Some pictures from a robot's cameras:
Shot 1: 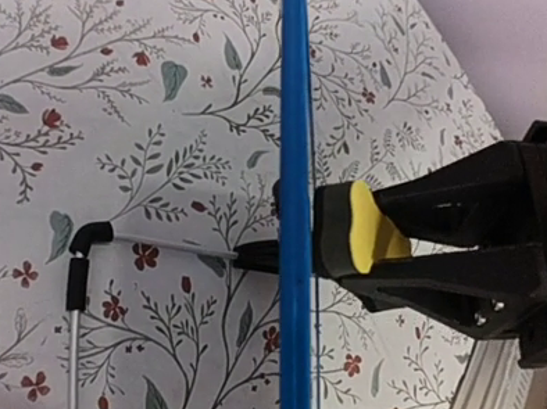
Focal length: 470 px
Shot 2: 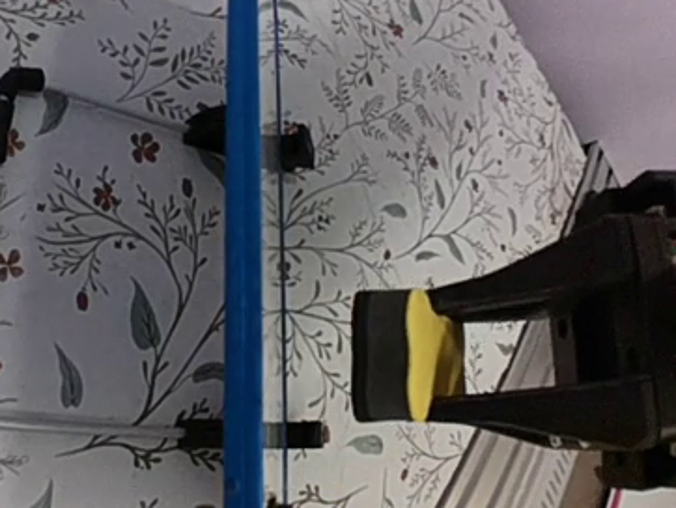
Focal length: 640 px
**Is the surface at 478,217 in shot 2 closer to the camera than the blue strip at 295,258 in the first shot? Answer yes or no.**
No

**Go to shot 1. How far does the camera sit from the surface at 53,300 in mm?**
215

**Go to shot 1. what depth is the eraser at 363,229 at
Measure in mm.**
179

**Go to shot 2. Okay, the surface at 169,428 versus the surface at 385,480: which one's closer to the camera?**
surface at 169,428

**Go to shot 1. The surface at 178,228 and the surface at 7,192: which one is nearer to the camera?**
surface at 7,192

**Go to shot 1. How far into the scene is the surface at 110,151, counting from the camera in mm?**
260

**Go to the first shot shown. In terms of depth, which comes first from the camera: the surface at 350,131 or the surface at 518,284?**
surface at 518,284

